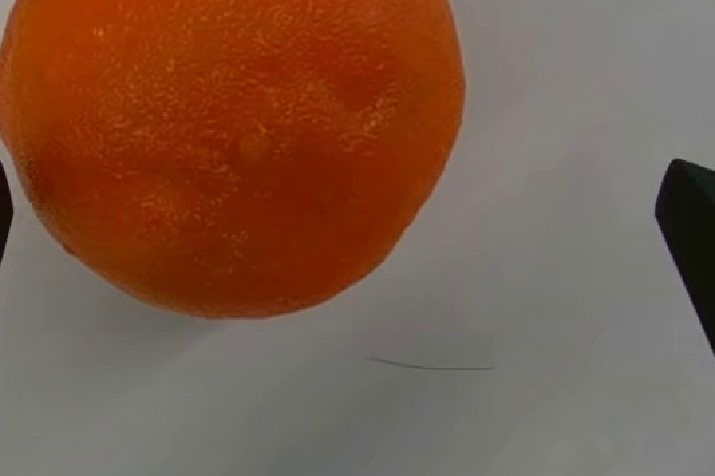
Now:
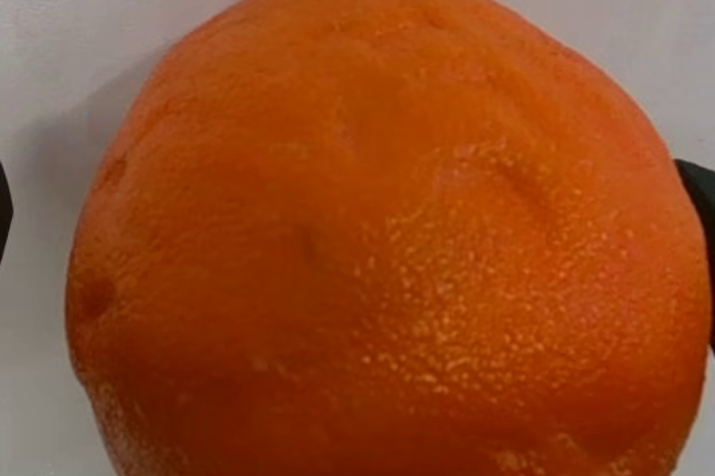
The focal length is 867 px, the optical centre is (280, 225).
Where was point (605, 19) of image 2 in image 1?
out of view
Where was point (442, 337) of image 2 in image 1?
[221, 2]
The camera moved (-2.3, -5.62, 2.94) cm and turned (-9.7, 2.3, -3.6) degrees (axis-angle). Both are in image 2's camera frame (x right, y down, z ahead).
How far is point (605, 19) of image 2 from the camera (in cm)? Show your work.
In image 1: out of view, so can't triangulate
Estimated depth ≈ 13.3 cm
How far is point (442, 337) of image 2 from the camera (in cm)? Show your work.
In image 1: (221, 2)
Lens distortion: small
With the camera's turn undone = (221, 2) rotated by (9.7, -2.3, 3.6) degrees = (201, -169)
Parallax in y = -169 - 337 = -506 px
Pixels from centre = -169 - 225 = -394 px
Depth = (focal length × move down - pixels from centre × move ahead) / parallax = (867 × (-5.62) - (-394) × 2.94) / (-506) = (-4872.54 - (-1158.36)) / (-506) = -3714.18 / (-506) = 7.3 cm
